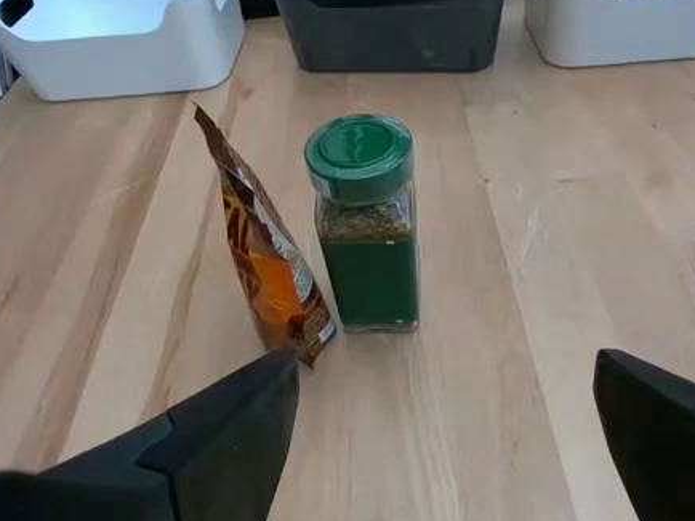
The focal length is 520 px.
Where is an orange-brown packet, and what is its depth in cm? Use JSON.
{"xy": [268, 263], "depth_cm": 21.1}
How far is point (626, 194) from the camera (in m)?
0.336
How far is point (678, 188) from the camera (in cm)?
33.7
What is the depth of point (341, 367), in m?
0.269
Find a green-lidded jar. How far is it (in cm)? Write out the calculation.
Pixel: (361, 222)
Edge pixels: (316, 225), (415, 221)
Apparent size = √((415 − 316)² + (225 − 221)²) = 99 px
True size ≈ 4.3 cm
Distance = focal length × true size ÷ apparent size = 520 × 4.3 ÷ 99 = 22.6 cm
